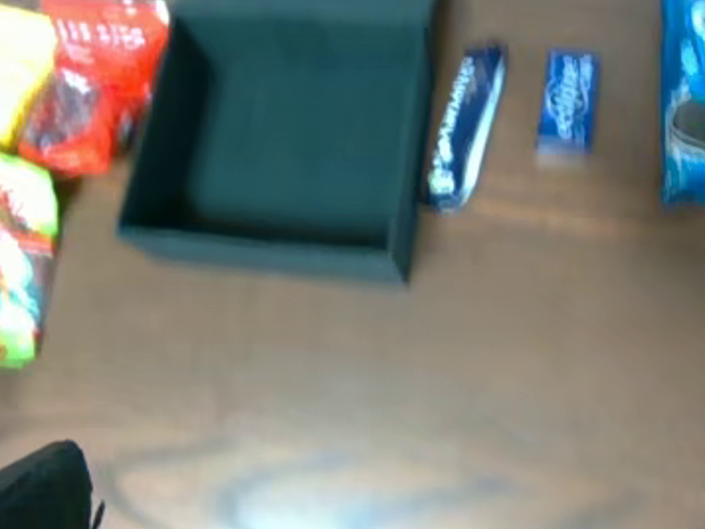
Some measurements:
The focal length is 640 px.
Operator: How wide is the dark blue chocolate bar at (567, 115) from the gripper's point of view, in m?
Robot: 0.038
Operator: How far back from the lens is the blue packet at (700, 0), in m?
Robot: 0.480
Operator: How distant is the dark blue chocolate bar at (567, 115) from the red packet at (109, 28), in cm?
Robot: 38.5
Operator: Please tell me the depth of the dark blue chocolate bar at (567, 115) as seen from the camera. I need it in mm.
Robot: 483
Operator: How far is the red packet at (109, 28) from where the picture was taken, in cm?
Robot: 54.1
